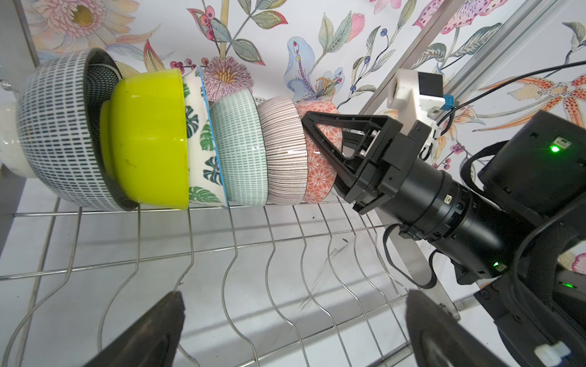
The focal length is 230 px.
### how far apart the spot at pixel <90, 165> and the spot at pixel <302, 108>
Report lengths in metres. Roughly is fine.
0.17

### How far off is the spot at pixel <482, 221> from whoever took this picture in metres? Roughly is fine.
0.18

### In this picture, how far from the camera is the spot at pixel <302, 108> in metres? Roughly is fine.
0.23

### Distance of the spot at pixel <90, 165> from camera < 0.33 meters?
Yes

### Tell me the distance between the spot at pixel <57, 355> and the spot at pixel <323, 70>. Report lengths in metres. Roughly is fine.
0.45

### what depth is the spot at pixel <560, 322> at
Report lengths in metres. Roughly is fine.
0.13

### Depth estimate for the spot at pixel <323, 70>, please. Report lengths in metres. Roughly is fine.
0.42

